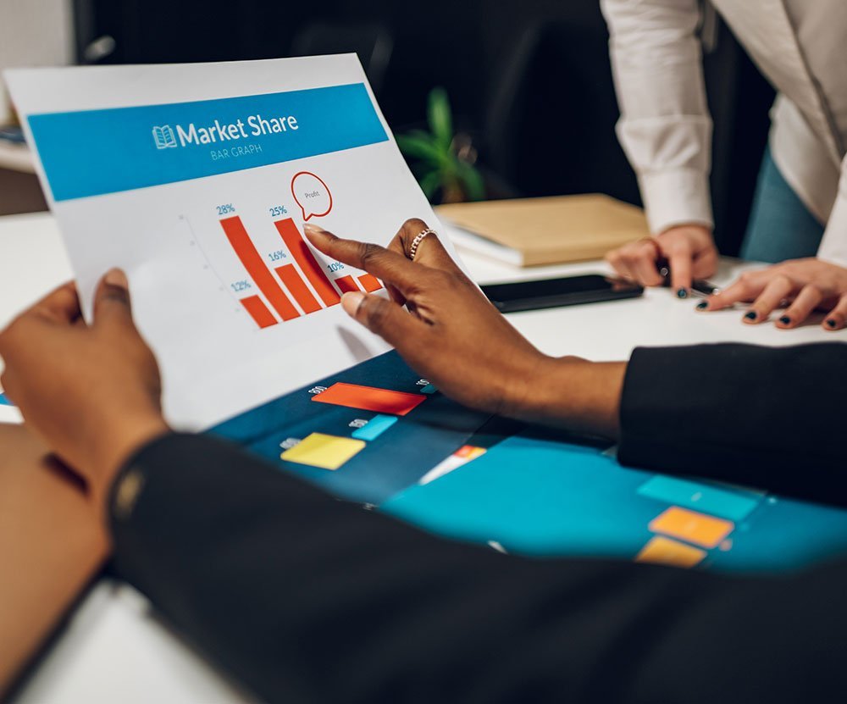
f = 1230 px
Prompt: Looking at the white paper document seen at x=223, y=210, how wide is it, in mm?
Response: 209

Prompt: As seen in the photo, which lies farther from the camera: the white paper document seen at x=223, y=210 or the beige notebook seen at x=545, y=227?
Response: beige notebook

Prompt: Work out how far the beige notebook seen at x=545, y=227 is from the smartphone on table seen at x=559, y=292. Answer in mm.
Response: 193

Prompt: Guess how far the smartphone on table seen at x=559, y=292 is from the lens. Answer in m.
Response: 1.01

